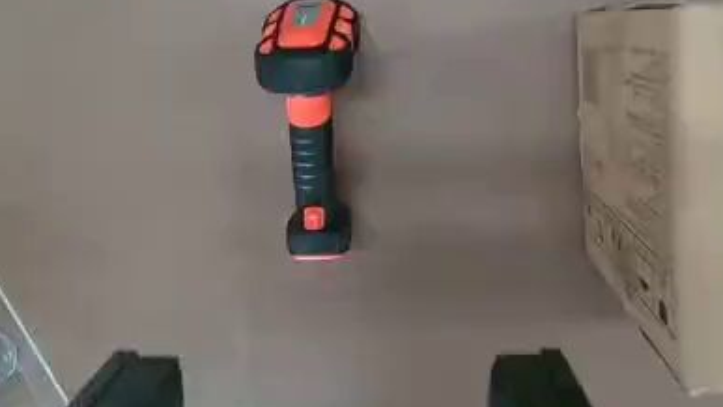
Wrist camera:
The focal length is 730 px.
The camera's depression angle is 75 deg.
